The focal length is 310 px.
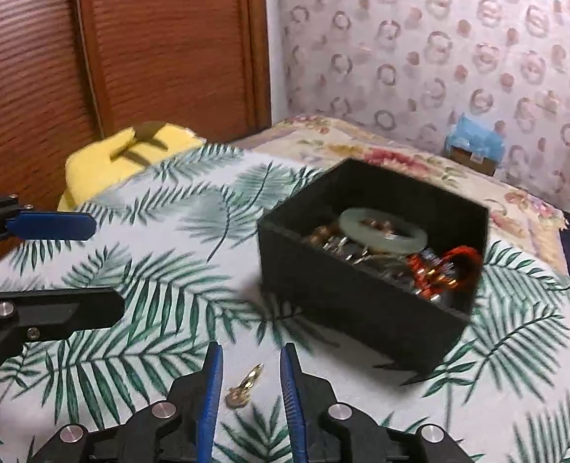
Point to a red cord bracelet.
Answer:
[450, 265]

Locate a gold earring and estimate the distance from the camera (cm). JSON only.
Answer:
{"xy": [246, 385], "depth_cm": 15.0}

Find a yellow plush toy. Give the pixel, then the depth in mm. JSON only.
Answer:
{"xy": [126, 156], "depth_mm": 623}

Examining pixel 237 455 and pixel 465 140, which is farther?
pixel 465 140

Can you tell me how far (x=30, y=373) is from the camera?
0.454 feet

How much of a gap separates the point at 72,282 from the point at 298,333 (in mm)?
196

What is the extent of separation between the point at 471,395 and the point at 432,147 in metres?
2.02

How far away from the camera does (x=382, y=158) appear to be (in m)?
1.14

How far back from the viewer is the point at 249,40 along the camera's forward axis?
1.13 m

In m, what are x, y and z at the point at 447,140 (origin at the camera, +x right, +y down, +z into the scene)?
(1.036, -0.604, 1.686)

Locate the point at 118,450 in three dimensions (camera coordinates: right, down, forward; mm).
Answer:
(-42, 55, 54)

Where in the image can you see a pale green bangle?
[382,236]

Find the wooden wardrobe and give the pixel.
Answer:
(5, 68)

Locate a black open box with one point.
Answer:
[372,260]

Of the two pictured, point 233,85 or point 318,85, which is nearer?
point 233,85

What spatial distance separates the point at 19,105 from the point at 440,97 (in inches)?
81.56

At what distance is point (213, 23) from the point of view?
0.95m

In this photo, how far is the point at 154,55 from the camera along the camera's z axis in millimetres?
805

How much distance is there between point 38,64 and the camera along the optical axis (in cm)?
51.9

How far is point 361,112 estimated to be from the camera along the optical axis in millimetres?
1984

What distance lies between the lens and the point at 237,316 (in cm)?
19.0

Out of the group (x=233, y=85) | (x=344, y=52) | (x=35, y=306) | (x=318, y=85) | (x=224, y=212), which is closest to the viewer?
(x=35, y=306)

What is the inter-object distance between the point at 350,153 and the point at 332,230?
1.00 m
